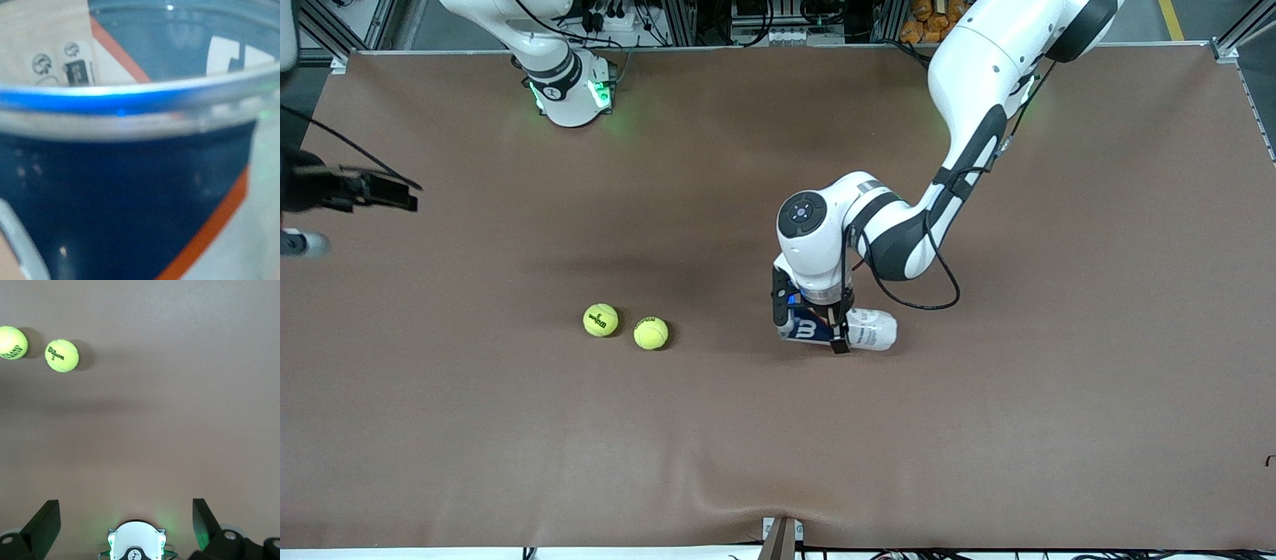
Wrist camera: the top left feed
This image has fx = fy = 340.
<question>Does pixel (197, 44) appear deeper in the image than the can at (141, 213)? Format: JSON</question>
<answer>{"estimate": true}</answer>
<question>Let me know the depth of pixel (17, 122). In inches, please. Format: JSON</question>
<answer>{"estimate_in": 4.0}</answer>
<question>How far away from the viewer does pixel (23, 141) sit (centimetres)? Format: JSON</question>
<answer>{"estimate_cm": 10.0}</answer>
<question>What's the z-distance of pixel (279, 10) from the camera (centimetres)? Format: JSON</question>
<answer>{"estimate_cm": 13.3}</answer>
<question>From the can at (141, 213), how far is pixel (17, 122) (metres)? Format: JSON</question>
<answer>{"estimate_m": 0.055}</answer>
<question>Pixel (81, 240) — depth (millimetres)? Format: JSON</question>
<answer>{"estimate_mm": 65}</answer>
